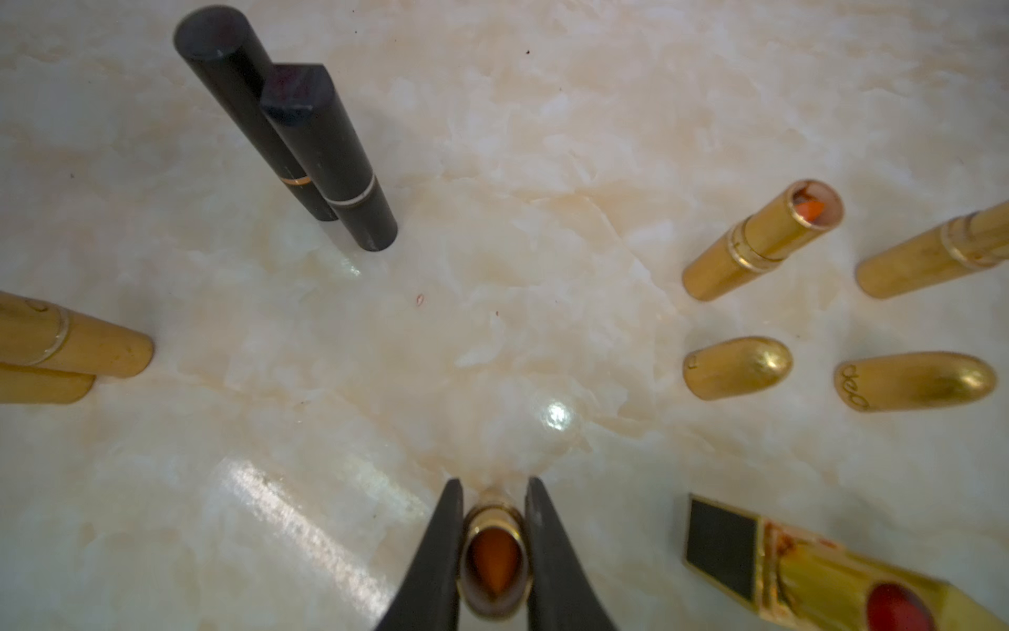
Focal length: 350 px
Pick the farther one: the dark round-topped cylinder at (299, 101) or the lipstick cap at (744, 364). The lipstick cap is further.
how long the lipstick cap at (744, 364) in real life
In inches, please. 1.5in.
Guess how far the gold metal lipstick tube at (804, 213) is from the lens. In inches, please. The camera is 4.1in from the gold metal lipstick tube at (804, 213).
